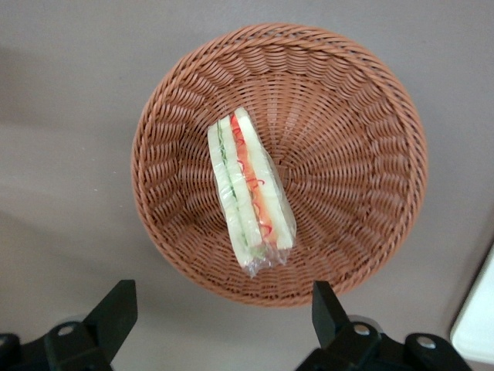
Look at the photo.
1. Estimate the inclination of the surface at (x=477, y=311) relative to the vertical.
87 degrees
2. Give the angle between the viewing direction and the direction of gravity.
18 degrees
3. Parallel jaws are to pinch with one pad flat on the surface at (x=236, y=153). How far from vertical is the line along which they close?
43 degrees
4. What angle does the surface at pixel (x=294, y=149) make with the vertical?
81 degrees
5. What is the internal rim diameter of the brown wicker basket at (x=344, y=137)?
27.4 cm
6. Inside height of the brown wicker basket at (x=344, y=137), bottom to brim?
4.7 cm
